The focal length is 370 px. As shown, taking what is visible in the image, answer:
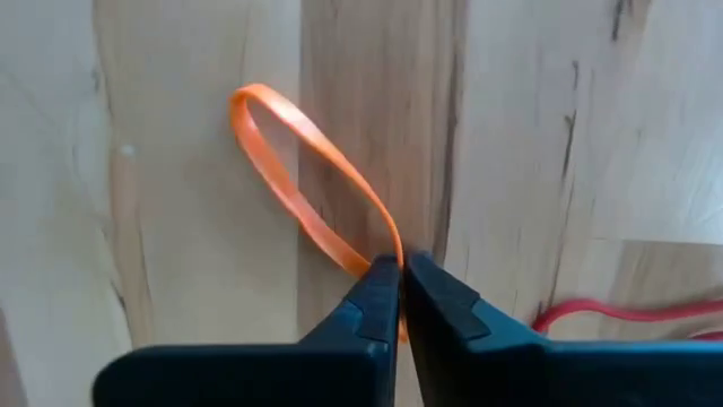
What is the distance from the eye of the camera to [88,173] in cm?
9.8

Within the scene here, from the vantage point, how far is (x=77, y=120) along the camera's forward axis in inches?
3.70

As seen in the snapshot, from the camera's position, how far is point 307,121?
0.316 feet

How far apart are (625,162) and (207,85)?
116mm

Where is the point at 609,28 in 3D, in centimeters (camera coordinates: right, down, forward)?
(6.2, -4.5, 9.3)

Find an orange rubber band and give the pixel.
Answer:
(296, 180)

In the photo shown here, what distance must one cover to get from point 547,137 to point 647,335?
0.079 metres

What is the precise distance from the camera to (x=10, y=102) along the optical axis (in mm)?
92

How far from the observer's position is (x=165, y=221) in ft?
0.337

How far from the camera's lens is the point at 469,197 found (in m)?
0.104

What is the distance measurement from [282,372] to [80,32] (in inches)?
3.94

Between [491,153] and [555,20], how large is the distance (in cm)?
3.6

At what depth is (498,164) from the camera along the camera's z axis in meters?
0.102

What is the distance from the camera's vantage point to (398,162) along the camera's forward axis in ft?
0.330

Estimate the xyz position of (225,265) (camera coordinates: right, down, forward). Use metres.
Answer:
(-0.042, 0.018, 0.107)
